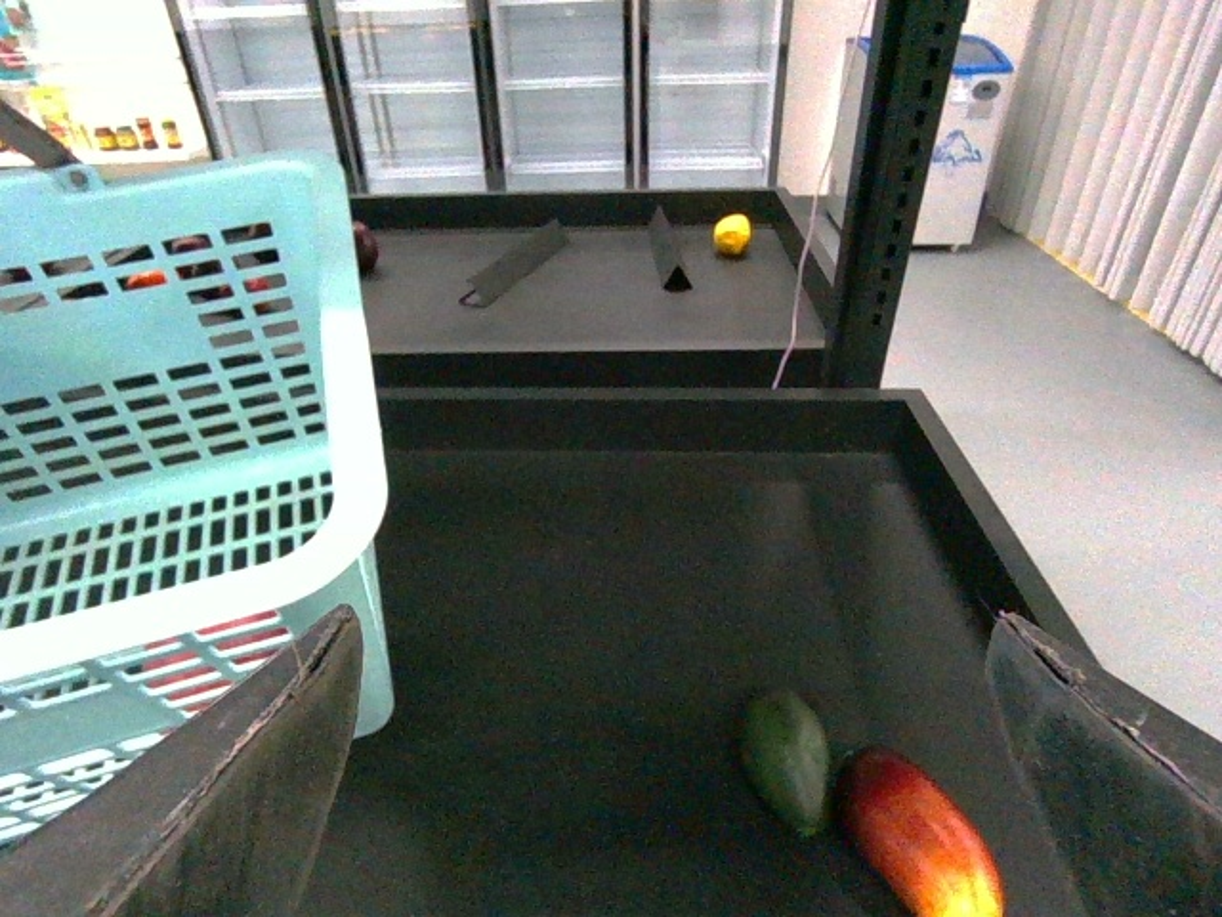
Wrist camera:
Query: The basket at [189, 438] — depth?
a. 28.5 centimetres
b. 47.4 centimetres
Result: b
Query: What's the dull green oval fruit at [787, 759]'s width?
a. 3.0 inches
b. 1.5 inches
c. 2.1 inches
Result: c
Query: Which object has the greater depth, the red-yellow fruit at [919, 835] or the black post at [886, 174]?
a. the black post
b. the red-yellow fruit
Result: a
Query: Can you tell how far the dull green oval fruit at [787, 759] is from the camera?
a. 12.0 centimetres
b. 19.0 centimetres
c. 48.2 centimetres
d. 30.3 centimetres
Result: c
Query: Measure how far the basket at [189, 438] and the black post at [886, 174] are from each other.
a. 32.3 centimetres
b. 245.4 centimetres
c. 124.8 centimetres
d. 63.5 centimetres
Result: d
